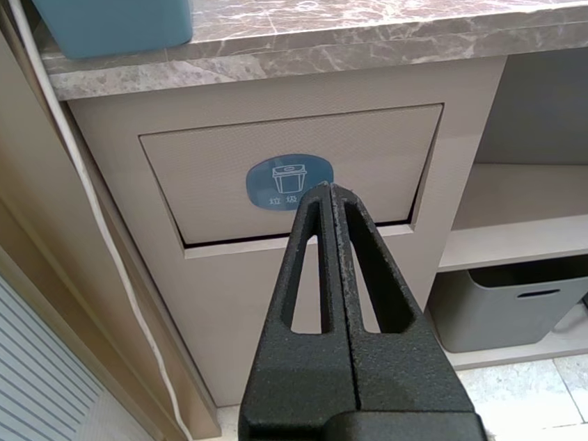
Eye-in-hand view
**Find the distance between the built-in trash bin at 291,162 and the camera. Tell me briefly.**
The depth is 49.2 centimeters.

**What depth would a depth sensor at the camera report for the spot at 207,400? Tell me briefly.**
It's 91.3 centimeters away.

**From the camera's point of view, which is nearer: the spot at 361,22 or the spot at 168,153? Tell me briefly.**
The spot at 361,22, by the look of it.

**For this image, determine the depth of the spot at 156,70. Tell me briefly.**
The spot at 156,70 sits about 34.4 centimeters away.

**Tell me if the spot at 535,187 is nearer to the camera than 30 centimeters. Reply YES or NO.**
NO

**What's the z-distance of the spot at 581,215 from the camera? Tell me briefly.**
The camera is 75.8 centimeters from the spot at 581,215.

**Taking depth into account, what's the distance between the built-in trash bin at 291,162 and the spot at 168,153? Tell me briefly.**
My estimate is 12.8 centimeters.

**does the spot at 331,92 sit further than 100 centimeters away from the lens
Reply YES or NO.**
NO

